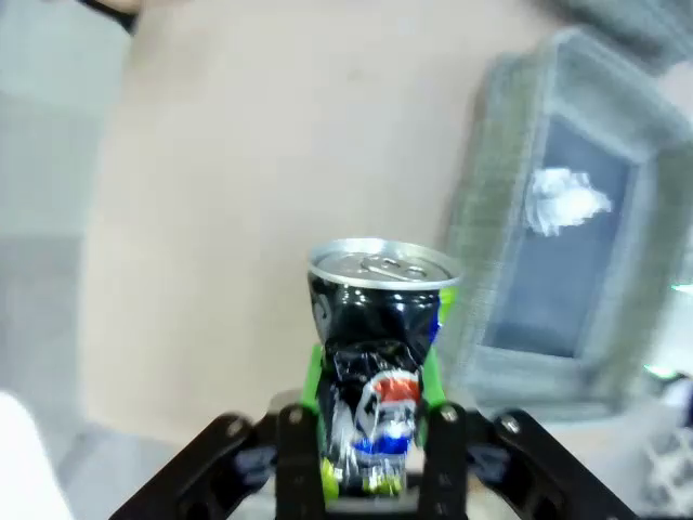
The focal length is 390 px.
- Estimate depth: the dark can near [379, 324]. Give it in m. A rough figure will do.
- 0.13 metres from the camera.
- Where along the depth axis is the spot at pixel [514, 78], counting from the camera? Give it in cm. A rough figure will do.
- 24 centimetres, roughly.
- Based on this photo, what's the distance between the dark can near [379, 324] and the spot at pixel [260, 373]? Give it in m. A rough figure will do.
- About 0.20 metres.
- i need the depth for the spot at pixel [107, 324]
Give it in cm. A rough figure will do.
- It's about 27 centimetres away.
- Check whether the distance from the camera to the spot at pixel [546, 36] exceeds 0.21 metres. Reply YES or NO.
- YES.
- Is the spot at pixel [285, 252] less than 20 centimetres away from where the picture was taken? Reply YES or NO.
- NO.
